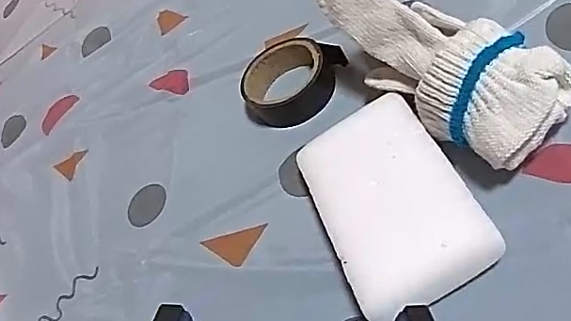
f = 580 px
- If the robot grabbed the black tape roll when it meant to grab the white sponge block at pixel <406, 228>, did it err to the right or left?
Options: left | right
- left
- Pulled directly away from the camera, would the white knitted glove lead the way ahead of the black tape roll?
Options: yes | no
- no
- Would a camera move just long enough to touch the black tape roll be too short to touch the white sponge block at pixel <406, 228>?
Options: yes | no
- no
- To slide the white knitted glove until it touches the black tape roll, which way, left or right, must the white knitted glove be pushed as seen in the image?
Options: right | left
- left
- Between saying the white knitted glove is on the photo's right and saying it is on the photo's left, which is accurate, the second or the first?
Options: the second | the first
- the first
